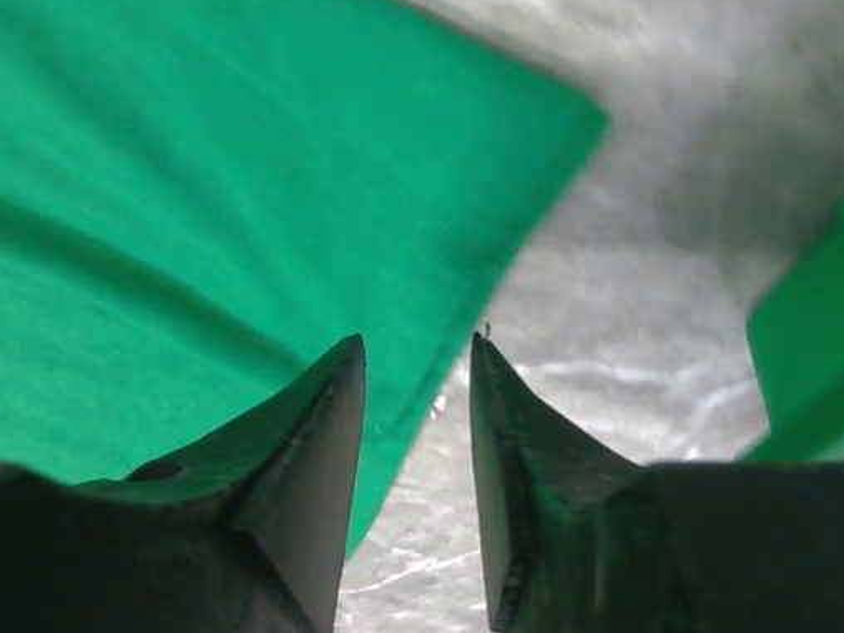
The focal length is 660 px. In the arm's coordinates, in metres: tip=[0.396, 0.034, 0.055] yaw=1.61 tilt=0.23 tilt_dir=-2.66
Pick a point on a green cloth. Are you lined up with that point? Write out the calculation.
Green cloth: pixel (190, 158)
Going straight down, the gripper lands at: (435, 247)
Error right in the picture ≈ -0.064 m
Error up in the picture ≈ 0.026 m
Picture right, in the arm's axes = (cos(yaw), sin(yaw)) = (cos(1.61), sin(1.61)) = (-0.039, 0.999)
Picture up, in the arm's axes = (-sin(yaw), cos(yaw)) = (-0.999, -0.039)
Move = error right · picture right + error up · picture up = -0.064 · (-0.039, 0.999) + 0.026 · (-0.999, -0.039) = (-0.023, -0.065) m
Target = tip + move = (0.396, 0.034) + (-0.023, -0.065) = (0.373, -0.031) m
Length of the move = √((-0.023)² + (-0.065)²) = 0.069 m
Lined up (within 0.02 m)? 0.069 ≥ 0.02, so no
